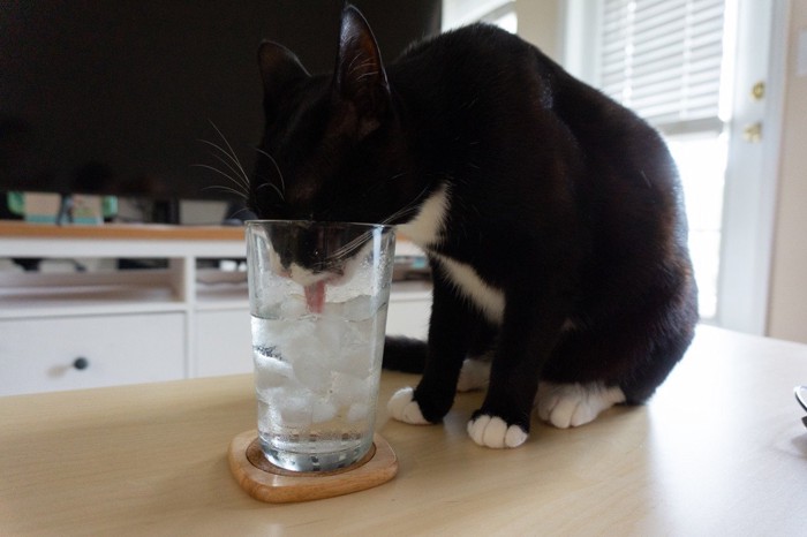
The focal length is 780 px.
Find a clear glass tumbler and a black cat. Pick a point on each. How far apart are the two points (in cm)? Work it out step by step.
Clear glass tumbler: at (318, 338), depth ~ 45.1 cm
Black cat: at (492, 217), depth ~ 55.0 cm
Offset in the image plane ~ 13.6 cm
Depth offset = 55.0 - 45.1 = 9.9 cm
Distance = sqrt(offset in the image plane**2 + depth offset**2) = sqrt(13.6**2 + 9.9**2) = 16.8 cm
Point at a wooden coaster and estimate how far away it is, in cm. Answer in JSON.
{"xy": [308, 481], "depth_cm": 44.4}
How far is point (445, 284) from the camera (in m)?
0.633
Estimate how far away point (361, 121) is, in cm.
52.9
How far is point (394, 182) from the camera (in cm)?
54.5
